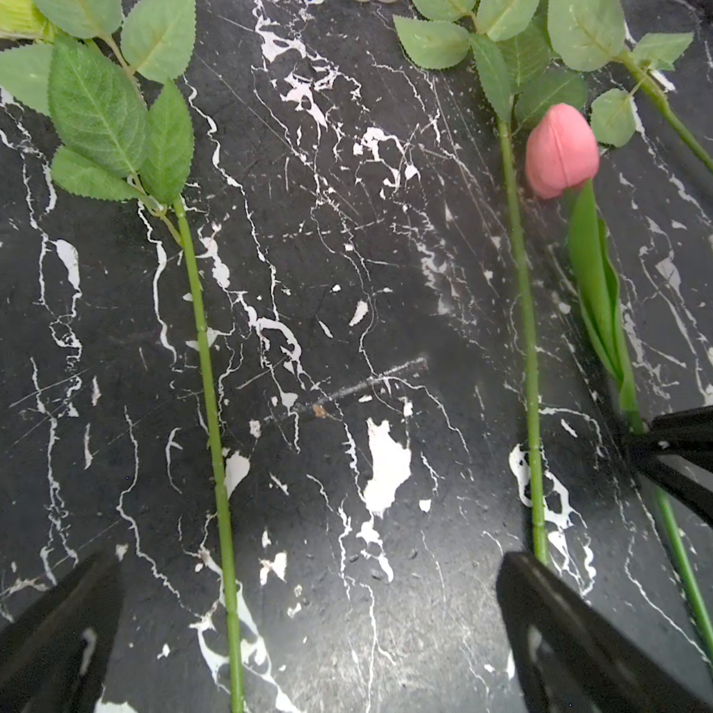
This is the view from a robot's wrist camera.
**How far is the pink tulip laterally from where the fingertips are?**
right 14.0 centimetres

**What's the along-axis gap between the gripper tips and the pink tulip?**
~18.4 centimetres

